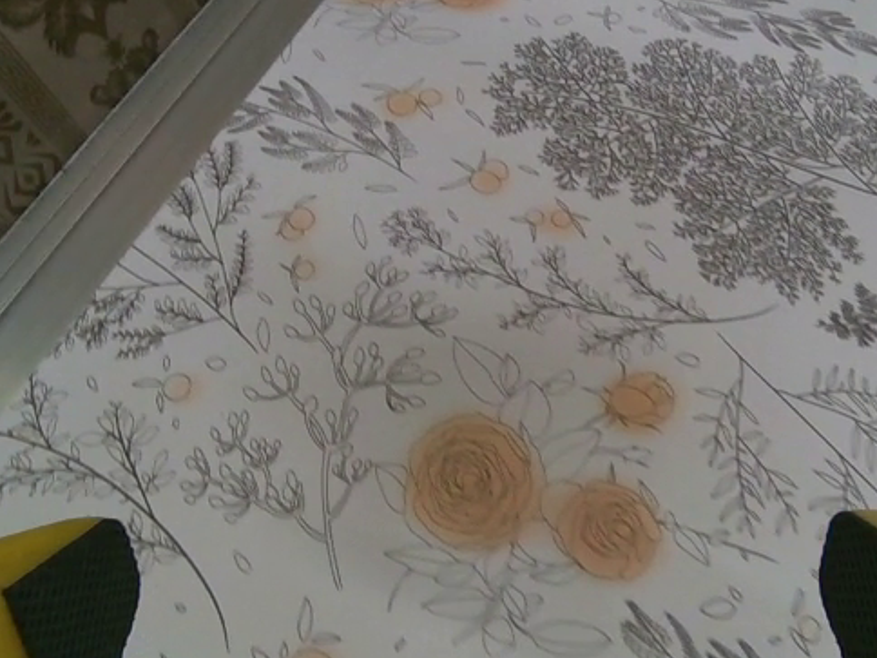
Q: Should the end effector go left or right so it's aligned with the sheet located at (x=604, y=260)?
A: right
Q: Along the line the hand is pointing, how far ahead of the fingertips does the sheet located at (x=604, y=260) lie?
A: approximately 5.8 in
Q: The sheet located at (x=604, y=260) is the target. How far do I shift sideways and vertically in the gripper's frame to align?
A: right by 1.8 in, down by 0.9 in
